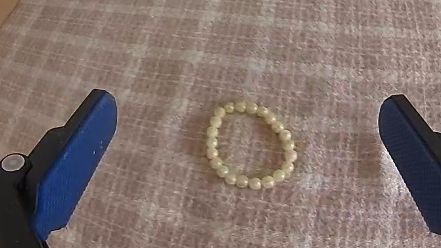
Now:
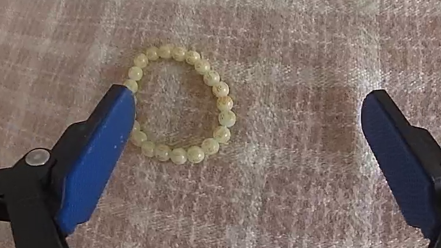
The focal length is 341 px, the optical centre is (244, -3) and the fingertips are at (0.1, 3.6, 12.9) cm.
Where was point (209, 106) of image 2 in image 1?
[275, 147]
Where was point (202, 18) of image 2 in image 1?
[267, 82]
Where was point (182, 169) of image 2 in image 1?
[256, 193]
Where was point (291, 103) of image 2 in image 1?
[336, 145]
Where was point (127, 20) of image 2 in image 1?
[205, 80]
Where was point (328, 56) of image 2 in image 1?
[361, 112]
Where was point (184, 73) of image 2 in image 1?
[255, 123]
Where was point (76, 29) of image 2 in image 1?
[156, 83]
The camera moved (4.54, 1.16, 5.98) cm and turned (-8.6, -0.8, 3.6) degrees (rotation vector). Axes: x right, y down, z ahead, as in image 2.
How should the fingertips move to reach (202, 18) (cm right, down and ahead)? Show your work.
In image 1: (267, 82)
Lens distortion: small
With the camera's turn undone = (267, 82) rotated by (8.6, 0.8, -3.6) degrees = (275, 28)
Parallax in x = 275 - 202 = 73 px
Pixels from centre = 275 - 244 = 31 px
Depth = (focal length * move right - pixels from centre * move ahead) / parallax = (341 * 4.54 - 31 * 5.98) / 73 = (1548.14 - 185.38) / 73 = 1362.76 / 73 = 18.7 cm
Right of the camera = (x - centre x) * depth / focal length = (202 - 244) * 18.7 / 341 = -2.3 cm
Down from the camera = (y - centre y) * depth / focal length = (18 - (-3)) * 18.7 / 341 = 1.2 cm
Offset = (right, down, depth) - fingertips = (-2.3, 1.2, 18.7) - (0.1, 3.6, 12.9) = (-2.4, -2.4, 5.8) cm
If I closed now, would that point be between the fingertips? no
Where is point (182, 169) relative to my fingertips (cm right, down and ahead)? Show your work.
In image 1: (256, 193)
Lens distortion: too large to triangulate
Depth ~ 14.1 cm
Right of the camera ~ -2.9 cm
Down from the camera ~ 8.0 cm
Offset = (right, down, depth) - fingertips = (-2.9, 8.0, 14.1) - (0.1, 3.6, 12.9) = (-3.0, 4.4, 1.2) cm
If I closed now, would that point be between the fingertips? no
